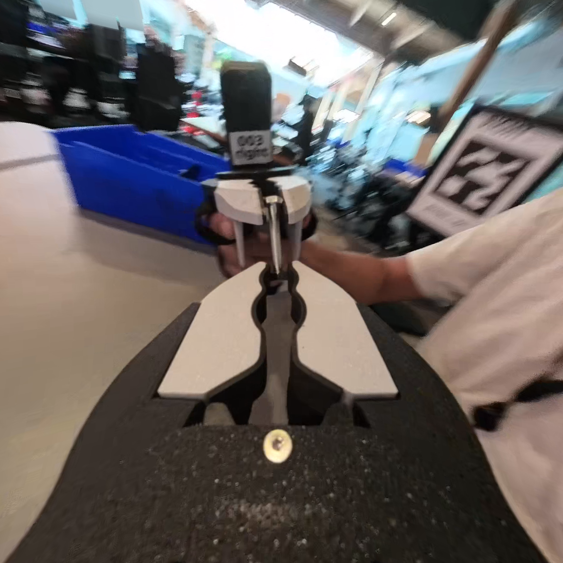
Please tell me whether the steel bolt at <275, 231> or the spot at <249, 138> is farther from the camera.
Measured from the camera, the farther of the steel bolt at <275, 231> and the spot at <249, 138> is the spot at <249, 138>.
Please tell me whether the spot at <250, 263> or the spot at <413, 104> is farther from the camera.
Measured from the camera, the farther of the spot at <250, 263> and the spot at <413, 104> is the spot at <413, 104>.
Please tell me whether the spot at <457, 15> or the spot at <458, 114> is farther from the camera.
Measured from the camera, the farther of the spot at <457, 15> and the spot at <458, 114> is the spot at <458, 114>.
Give the 3D distance separating the spot at <457, 15> and the spot at <250, 263>. No need to be exact.
distance from the spot at <457, 15> to the spot at <250, 263> is roughly 16 feet
What's the distance to the spot at <113, 123> from the camera position? No need to be exact.
In camera coordinates, the spot at <113, 123> has a depth of 10 feet.
Checking: how far is the spot at <113, 81> from my camera right now? No need to be exact.
The spot at <113, 81> has a depth from the camera of 9 feet.
What's the distance between the spot at <458, 114> and the steel bolt at <275, 231>? No need to be exact.
The distance separating the spot at <458, 114> and the steel bolt at <275, 231> is roughly 17 feet.
